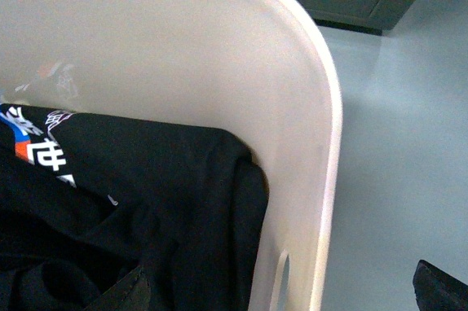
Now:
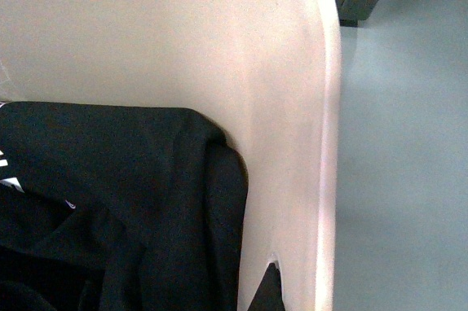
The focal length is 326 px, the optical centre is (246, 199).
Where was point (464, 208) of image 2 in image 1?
[467, 224]
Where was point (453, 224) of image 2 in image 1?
[456, 238]
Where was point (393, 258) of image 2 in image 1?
[395, 266]
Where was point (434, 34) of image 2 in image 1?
[455, 50]
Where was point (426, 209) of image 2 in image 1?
[430, 222]
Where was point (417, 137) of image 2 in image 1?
[429, 150]
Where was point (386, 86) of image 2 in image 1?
[403, 98]
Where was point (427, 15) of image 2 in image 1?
[451, 30]
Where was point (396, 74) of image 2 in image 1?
[414, 87]
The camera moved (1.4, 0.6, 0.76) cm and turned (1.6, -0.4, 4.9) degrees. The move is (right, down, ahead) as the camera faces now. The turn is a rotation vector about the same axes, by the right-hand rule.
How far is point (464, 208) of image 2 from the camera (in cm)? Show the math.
Match in image 1: (467, 224)
Lens distortion: small
Corrected for the turn = (467, 224) rotated by (-1.6, 0.4, -4.9) degrees = (472, 214)
Disparity in x = 472 - 464 = 8 px, too small to triangulate
Depth by eye ≈ 31.6 cm
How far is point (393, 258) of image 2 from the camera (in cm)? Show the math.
Match in image 1: (395, 266)
Lens distortion: small
Corrected for the turn = (395, 266) rotated by (-1.6, 0.4, -4.9) degrees = (404, 263)
Disparity in x = 404 - 393 = 11 px
Pixels from centre = 404 - 246 = 158 px
Depth = (focal length * move right - pixels from centre * move ahead) / disparity = (326 * 1.4 - 158 * 0.76) / 11 = (456.4 - 120.08) / 11 = 336.32 / 11 = 30.6 cm
